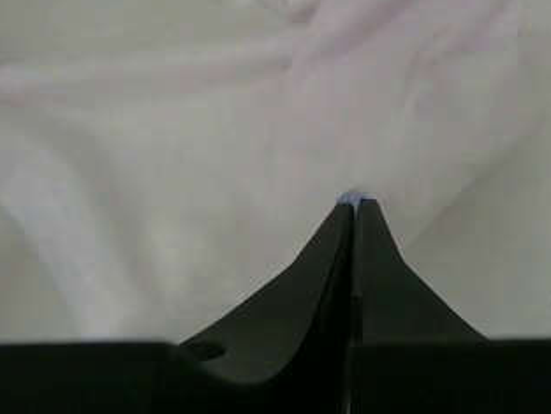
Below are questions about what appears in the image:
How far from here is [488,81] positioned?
0.309 metres

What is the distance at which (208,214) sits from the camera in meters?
0.357

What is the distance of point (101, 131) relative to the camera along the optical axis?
1.117ft

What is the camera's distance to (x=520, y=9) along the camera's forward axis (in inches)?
12.25

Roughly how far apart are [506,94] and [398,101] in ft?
0.168

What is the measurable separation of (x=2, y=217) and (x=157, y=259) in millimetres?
163

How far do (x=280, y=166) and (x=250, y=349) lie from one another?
274 mm

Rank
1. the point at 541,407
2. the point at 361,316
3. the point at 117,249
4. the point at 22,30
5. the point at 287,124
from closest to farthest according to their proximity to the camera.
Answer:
the point at 541,407 < the point at 361,316 < the point at 117,249 < the point at 287,124 < the point at 22,30

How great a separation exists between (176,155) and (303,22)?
97 millimetres

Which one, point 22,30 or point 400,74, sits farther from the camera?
point 22,30

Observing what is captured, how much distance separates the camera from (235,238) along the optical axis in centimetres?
35.3

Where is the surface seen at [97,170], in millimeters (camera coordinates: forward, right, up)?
(332, -80, 18)

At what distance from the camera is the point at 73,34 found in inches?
18.13

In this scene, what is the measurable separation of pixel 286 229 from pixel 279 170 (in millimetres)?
30

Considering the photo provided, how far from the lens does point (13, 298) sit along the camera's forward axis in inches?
17.51

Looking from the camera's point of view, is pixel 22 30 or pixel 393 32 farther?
pixel 22 30

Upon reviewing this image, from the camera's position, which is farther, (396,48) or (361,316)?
(396,48)

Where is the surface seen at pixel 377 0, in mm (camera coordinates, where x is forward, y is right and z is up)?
(341, 51, 105)

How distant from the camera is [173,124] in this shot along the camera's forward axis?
0.358 metres

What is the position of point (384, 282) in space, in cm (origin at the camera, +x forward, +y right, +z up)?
(10.0, 1.6, -1.1)

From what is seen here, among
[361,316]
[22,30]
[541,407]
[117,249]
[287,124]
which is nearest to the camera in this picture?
[541,407]

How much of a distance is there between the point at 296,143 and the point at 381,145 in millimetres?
46

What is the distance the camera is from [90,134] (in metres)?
0.336
